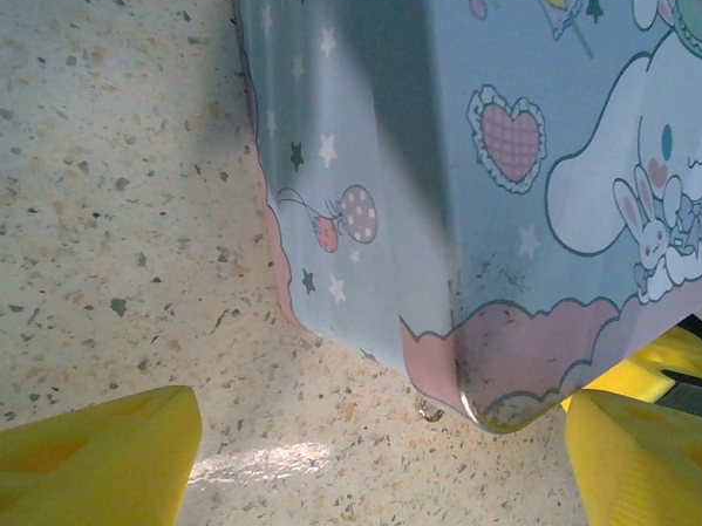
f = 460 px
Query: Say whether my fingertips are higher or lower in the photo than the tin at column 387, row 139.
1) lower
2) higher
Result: 1) lower
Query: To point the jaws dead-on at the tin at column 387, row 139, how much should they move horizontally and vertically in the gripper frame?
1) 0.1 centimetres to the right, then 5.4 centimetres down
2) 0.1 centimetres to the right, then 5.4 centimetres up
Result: 2) 0.1 centimetres to the right, then 5.4 centimetres up
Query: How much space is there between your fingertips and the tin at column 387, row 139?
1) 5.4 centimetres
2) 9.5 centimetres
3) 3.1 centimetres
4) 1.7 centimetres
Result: 1) 5.4 centimetres
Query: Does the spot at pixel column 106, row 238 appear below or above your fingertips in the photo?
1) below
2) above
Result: 2) above
